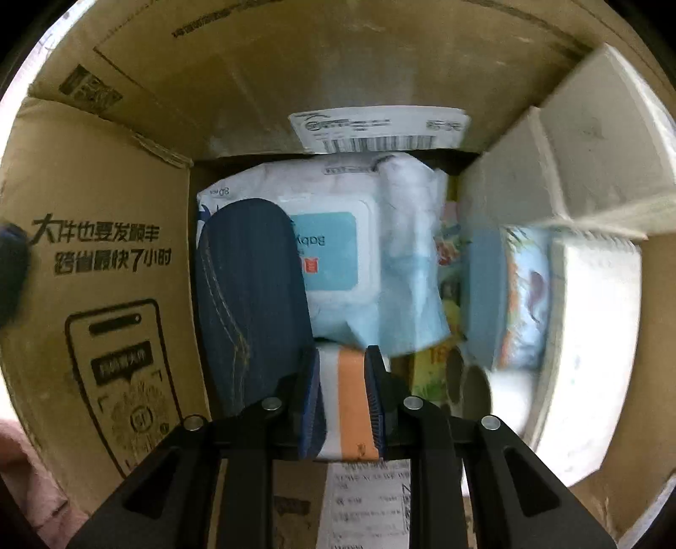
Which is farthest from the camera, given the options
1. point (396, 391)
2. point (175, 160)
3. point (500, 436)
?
point (175, 160)

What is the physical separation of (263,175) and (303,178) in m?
0.030

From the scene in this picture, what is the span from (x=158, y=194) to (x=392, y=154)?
15.2 cm

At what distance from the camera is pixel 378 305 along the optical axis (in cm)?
16.7

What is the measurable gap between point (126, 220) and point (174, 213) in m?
0.041

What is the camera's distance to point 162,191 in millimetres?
131

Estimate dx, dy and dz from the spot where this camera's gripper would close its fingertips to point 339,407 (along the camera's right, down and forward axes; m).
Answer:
(0.002, 0.050, 0.036)

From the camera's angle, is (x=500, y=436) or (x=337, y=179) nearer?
(x=500, y=436)

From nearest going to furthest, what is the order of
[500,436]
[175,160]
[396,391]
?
[500,436] < [396,391] < [175,160]

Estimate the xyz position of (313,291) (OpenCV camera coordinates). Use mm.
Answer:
(-15, 6, 170)

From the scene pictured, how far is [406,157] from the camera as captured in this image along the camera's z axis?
0.492ft

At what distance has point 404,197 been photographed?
0.151 m

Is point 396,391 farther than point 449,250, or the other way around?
point 449,250

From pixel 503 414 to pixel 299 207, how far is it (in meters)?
0.178

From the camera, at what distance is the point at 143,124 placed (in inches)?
3.75

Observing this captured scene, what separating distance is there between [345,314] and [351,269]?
0.030 metres

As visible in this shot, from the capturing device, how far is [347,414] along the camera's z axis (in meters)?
0.165

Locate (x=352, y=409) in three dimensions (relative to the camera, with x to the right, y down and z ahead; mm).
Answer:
(12, 88, 165)

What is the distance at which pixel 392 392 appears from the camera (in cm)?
8.4

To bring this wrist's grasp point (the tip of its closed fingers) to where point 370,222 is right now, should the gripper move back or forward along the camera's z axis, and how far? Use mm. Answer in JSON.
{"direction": "forward", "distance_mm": 32}

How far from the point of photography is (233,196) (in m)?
0.165

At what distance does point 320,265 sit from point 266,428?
0.376ft

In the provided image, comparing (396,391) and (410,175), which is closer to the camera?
(396,391)

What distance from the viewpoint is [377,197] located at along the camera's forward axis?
0.521 ft

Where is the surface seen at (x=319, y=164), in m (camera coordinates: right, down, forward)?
(-0.011, -0.080, 0.165)

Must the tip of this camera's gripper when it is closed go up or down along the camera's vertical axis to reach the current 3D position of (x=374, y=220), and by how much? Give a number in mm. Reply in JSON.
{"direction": "up", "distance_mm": 75}

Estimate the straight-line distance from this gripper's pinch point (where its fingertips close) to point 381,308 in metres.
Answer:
0.051
